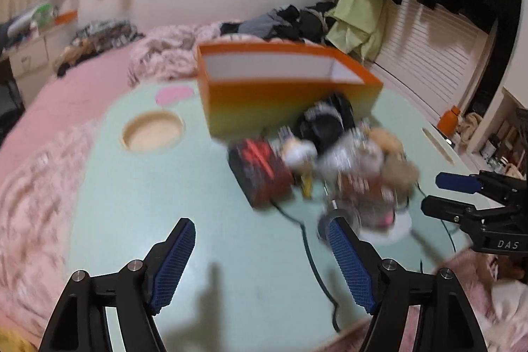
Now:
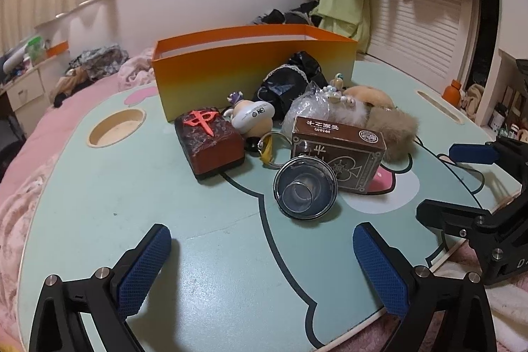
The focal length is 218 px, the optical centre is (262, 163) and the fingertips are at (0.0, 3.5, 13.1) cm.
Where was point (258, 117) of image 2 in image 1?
[306, 160]
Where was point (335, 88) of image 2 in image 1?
[362, 135]
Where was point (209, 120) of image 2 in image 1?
[266, 157]
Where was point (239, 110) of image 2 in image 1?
[291, 151]
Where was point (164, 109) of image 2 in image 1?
[209, 126]
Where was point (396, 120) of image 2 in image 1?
[405, 174]
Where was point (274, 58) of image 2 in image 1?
[315, 94]
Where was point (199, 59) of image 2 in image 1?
[251, 88]
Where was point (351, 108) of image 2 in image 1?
[374, 157]
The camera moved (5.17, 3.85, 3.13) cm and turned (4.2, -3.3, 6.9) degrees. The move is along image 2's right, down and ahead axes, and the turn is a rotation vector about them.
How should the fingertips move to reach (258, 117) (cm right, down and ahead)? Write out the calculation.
Match in image 1: (306, 160)
Lens distortion: small
Without the rotation = (306, 160) rotated by (-4.2, 3.3, -6.9) degrees = (320, 170)
Shift in x = 320 - 258 = 62 px
Pixels from centre = 320 - 262 = 58 px
Depth = (focal length · move right - pixels from centre · move ahead) / shift = (218 · 5.17 - 58 · 3.13) / 62 = (1127.06 - 181.54) / 62 = 945.52 / 62 = 15.3 cm
Right of the camera = (x - centre x) · depth / focal length = (258 - 262) · 15.3 / 218 = -0.3 cm
Down from the camera = (y - centre y) · depth / focal length = (117 - 163) · 15.3 / 218 = -3.2 cm
From the fingertips = (right, down, depth) - fingertips = (-0.3, -3.2, 15.3) - (0.0, 3.5, 13.1) = (-0.3, -6.7, 2.2) cm
Between the fingers? no
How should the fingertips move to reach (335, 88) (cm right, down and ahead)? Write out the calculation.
Match in image 1: (362, 135)
Lens distortion: small
Without the rotation = (362, 135) rotated by (-4.2, 3.3, -6.9) degrees = (373, 138)
Shift in y = 138 - 88 = 50 px
Pixels from centre = 138 - 163 = -25 px
Depth = (focal length · move down - pixels from centre · move ahead) / shift = (218 · 3.85 - (-25) · 3.13) / 50 = (839.3 - (-78.25)) / 50 = 917.55 / 50 = 18.4 cm
Right of the camera ≈ 6.7 cm
Down from the camera ≈ -6.9 cm
From the fingertips = (right, down, depth) - fingertips = (6.7, -6.9, 18.4) - (0.0, 3.5, 13.1) = (6.7, -10.4, 5.3) cm
Between the fingers? no
